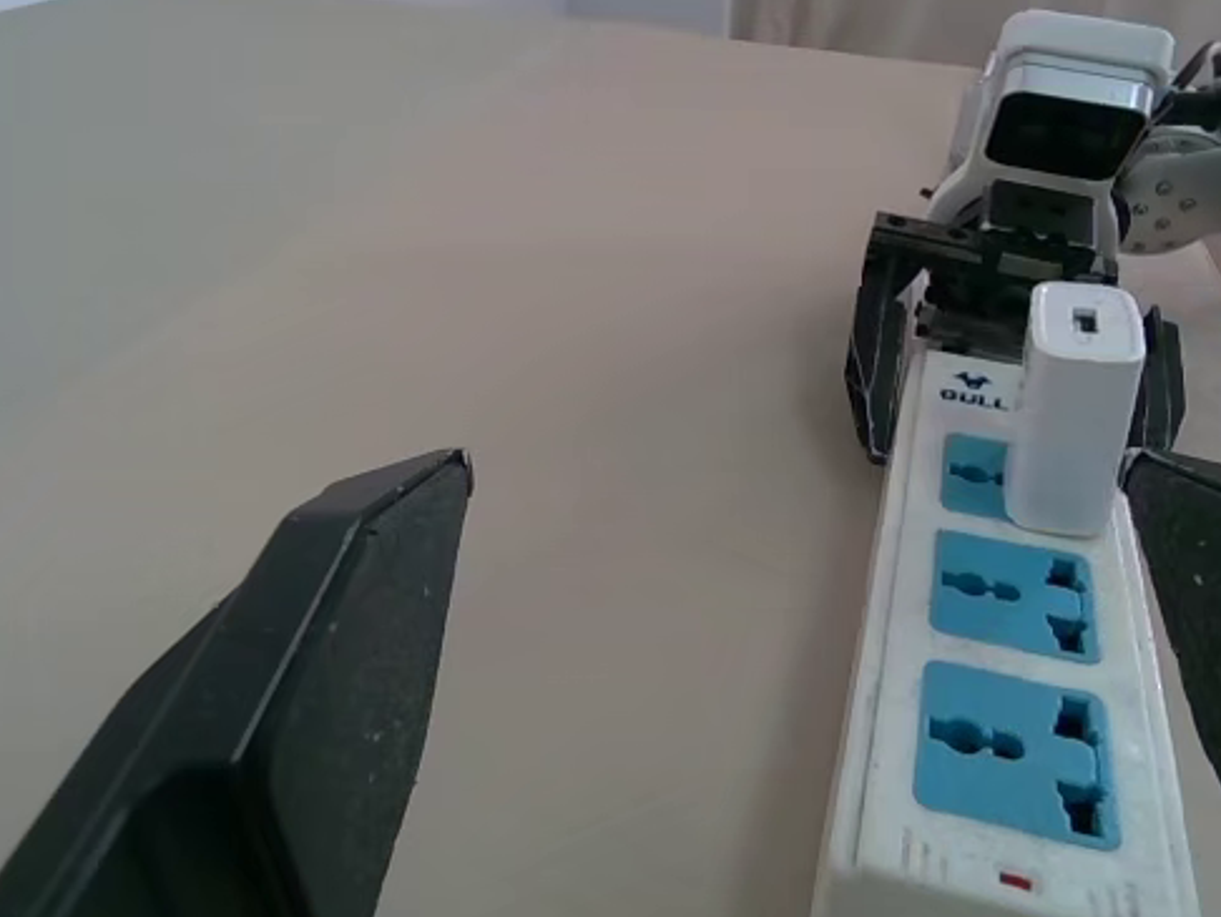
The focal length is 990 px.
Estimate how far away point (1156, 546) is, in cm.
9.7
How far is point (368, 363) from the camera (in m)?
0.347
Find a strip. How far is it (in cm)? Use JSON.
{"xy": [1013, 757], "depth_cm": 17.6}
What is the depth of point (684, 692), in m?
0.232
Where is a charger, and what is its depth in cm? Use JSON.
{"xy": [1074, 408], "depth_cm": 20.7}
